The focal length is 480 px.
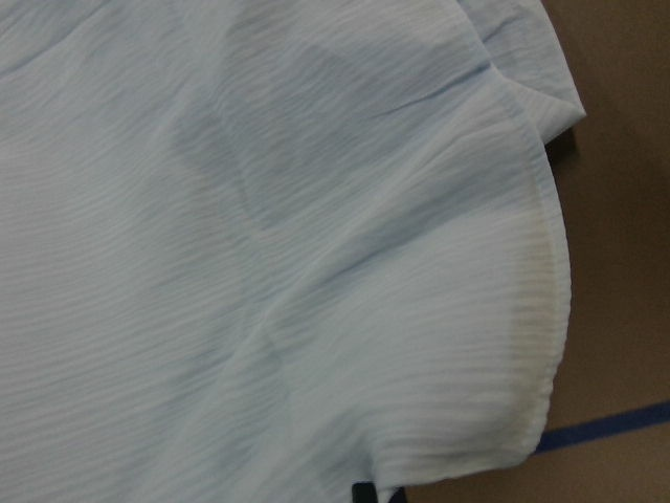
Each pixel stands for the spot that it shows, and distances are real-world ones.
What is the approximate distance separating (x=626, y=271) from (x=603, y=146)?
0.064 m

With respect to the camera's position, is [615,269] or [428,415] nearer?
[428,415]

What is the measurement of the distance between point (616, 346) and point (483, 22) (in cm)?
17.9

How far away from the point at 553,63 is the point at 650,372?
0.163 m

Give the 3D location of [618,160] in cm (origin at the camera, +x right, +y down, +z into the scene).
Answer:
(14.2, -4.5, 24.3)

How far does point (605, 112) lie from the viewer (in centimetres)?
24.5

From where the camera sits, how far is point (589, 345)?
24.5 centimetres

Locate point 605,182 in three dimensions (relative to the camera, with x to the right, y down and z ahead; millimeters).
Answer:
(136, -34, 245)

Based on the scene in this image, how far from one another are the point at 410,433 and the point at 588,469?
0.128 meters

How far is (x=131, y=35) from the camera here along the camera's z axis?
12.04 inches

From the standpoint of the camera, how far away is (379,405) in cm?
18.0

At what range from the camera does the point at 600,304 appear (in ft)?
0.800

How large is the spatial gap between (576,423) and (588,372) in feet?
0.088

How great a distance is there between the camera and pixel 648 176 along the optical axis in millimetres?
239

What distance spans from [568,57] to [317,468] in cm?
23.2

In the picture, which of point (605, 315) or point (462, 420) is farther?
point (605, 315)

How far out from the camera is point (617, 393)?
0.790 feet

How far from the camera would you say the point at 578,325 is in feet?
0.808

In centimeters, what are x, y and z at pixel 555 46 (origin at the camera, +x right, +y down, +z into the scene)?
(11.3, -10.5, 25.0)

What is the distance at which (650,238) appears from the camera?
9.39 inches

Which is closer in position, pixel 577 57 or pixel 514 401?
pixel 514 401
